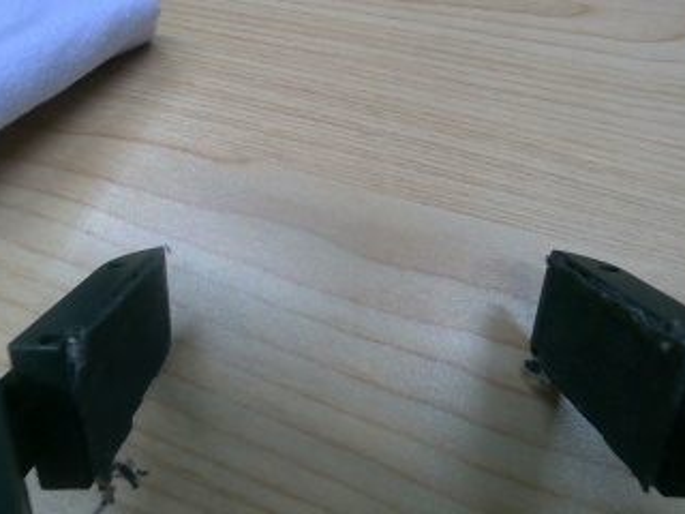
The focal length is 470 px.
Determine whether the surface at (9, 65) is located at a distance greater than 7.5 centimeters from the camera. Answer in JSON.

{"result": true}

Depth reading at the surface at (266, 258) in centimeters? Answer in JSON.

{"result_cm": 11.0}

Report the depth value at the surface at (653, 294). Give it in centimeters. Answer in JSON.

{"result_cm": 7.4}

